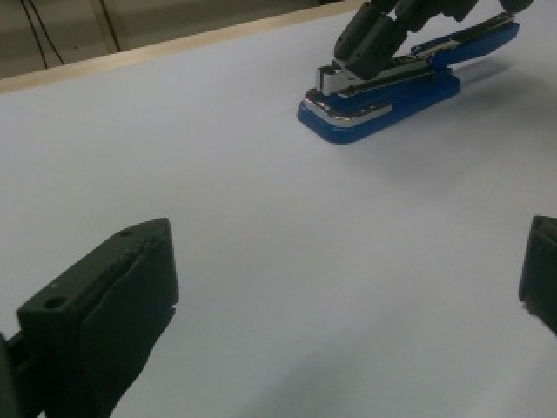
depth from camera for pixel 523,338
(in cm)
Around 14.7 centimeters.
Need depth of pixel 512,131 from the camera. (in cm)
Around 25.6 centimeters.
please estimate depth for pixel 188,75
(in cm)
Around 34.4 centimeters.
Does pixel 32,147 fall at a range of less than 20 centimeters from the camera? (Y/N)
N.
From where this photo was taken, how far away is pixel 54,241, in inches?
Around 8.1 inches.
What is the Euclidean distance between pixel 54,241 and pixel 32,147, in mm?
Around 103 millimeters.
